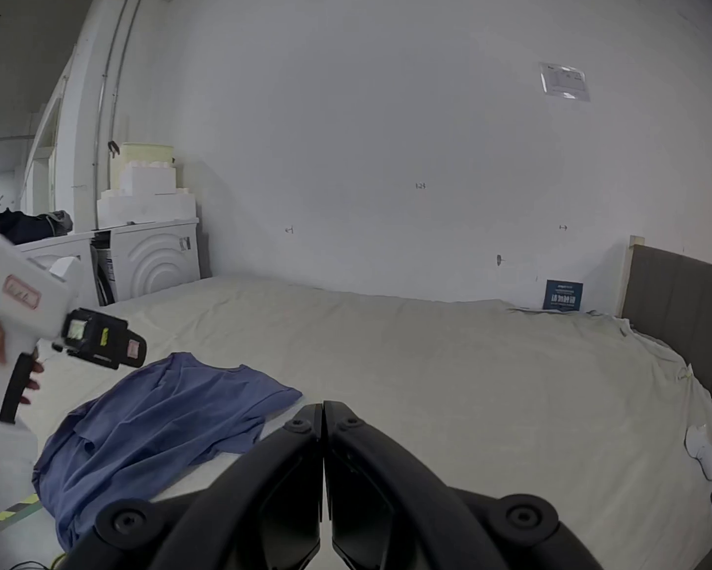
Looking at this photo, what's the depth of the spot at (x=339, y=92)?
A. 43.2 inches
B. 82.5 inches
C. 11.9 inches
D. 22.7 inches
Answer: A.
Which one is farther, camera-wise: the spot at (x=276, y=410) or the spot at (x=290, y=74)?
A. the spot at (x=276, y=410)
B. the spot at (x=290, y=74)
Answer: B.
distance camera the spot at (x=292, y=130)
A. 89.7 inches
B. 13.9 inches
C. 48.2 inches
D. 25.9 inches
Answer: C.
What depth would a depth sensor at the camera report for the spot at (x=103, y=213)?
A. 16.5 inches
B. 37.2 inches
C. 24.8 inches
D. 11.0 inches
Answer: B.
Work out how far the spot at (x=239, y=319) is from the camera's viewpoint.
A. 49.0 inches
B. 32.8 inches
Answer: B.
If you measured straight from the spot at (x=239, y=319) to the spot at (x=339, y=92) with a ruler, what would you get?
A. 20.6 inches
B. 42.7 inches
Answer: B.
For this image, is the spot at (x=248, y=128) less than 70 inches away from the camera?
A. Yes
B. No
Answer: A.
